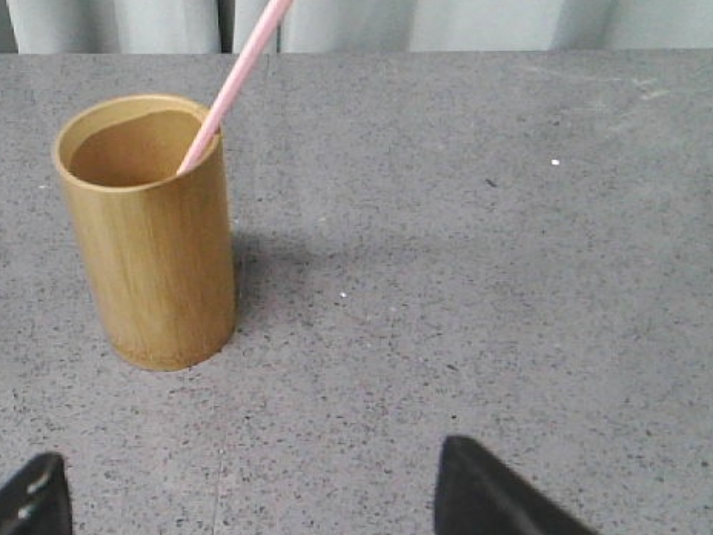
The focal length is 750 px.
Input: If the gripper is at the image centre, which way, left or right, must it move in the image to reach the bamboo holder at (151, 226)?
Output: left
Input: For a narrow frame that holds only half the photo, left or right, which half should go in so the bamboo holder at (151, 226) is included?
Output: left
